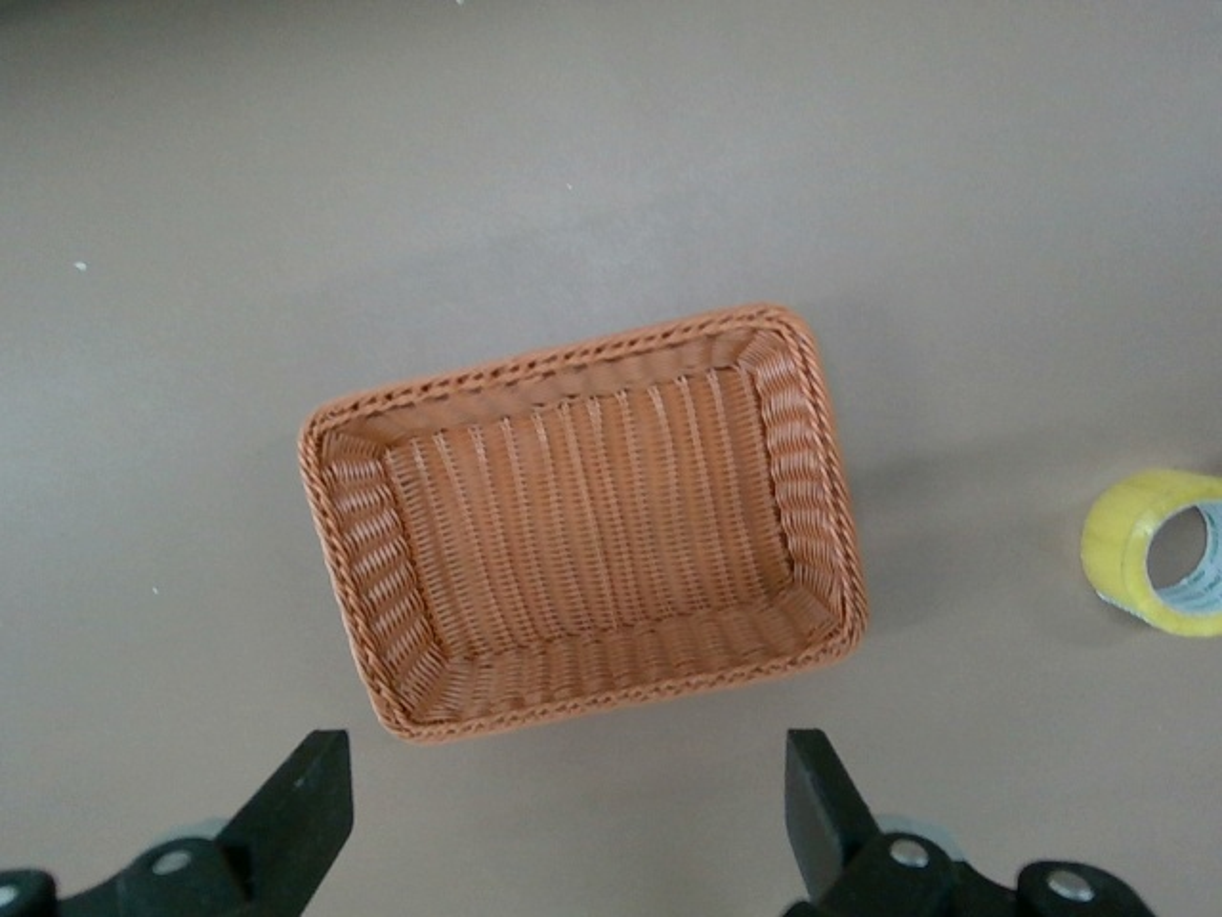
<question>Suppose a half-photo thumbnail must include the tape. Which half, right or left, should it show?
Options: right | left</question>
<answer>right</answer>
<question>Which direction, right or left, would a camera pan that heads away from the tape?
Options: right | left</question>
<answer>left</answer>
